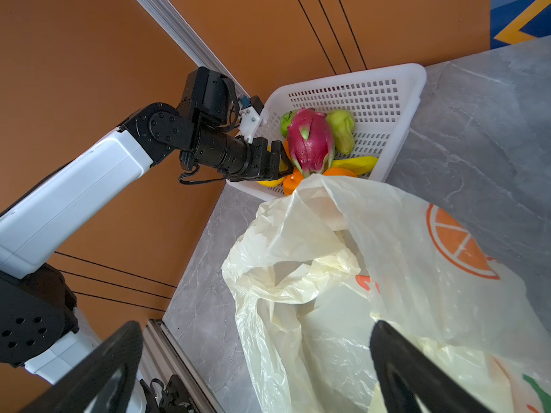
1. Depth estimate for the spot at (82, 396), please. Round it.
0.06 meters
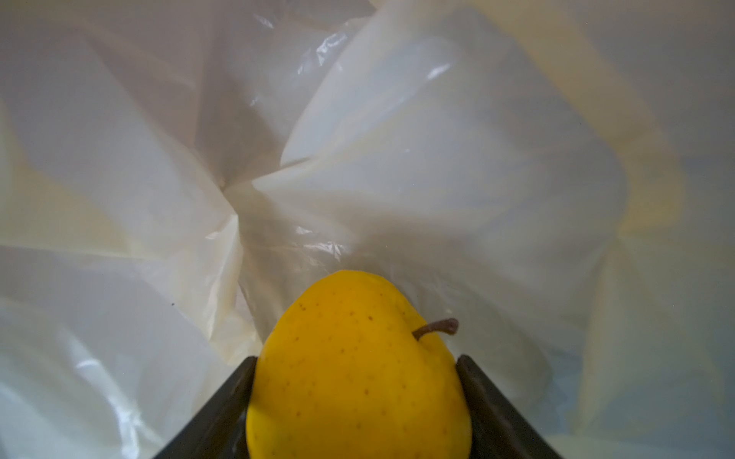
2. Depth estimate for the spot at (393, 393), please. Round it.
0.07 meters
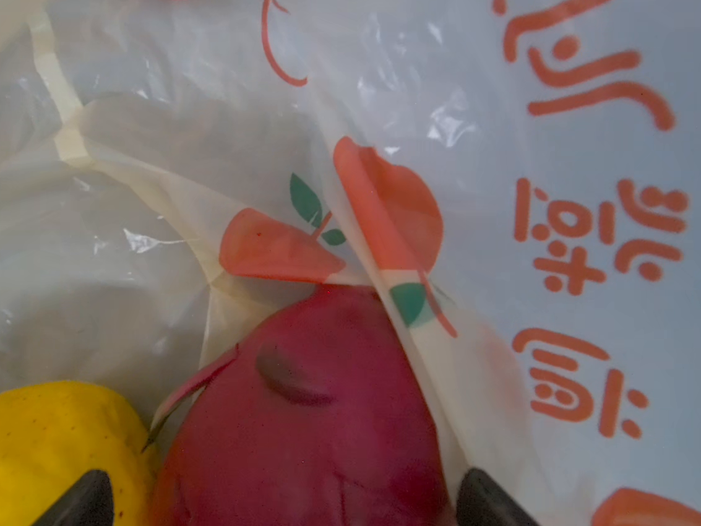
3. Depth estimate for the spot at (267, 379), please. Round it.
0.12 meters
